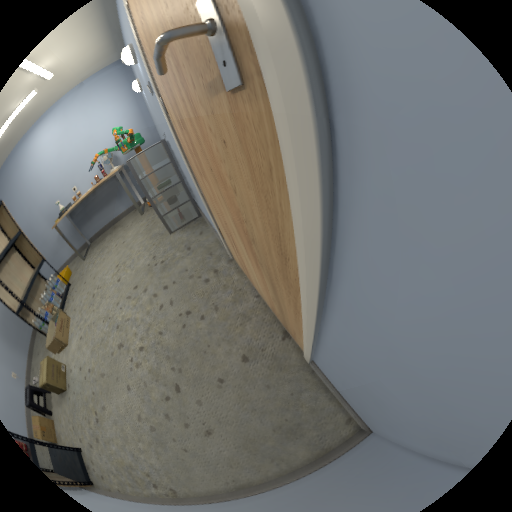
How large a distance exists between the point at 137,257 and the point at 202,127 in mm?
1794

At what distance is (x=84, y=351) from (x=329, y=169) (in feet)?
6.79

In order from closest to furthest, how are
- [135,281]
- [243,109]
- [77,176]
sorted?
[243,109]
[135,281]
[77,176]

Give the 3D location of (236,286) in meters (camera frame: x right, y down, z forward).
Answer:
(-0.122, 0.190, 1.129)

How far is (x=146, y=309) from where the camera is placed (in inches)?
45.99

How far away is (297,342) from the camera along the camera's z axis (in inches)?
30.64

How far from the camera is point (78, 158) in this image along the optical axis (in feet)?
5.48

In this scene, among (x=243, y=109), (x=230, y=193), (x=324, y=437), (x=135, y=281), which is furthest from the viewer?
(x=135, y=281)

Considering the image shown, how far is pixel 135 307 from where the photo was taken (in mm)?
1206

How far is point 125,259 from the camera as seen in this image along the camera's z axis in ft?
5.64

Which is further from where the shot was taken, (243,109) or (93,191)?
(93,191)

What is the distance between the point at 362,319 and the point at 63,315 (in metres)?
2.67

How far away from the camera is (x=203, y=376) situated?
0.78 metres

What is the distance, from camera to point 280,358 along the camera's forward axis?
777mm

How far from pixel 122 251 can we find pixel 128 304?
0.98 meters

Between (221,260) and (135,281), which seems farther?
(135,281)

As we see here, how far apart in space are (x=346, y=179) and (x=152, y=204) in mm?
1774

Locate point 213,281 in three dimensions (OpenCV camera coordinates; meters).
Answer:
(-0.286, 0.171, 1.201)

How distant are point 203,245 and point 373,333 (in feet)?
4.76

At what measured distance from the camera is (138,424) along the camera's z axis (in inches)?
23.01

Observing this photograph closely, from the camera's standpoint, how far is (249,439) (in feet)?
1.72

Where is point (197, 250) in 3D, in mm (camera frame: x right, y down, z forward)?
(-485, -46, 1465)

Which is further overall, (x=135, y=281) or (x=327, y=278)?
(x=135, y=281)
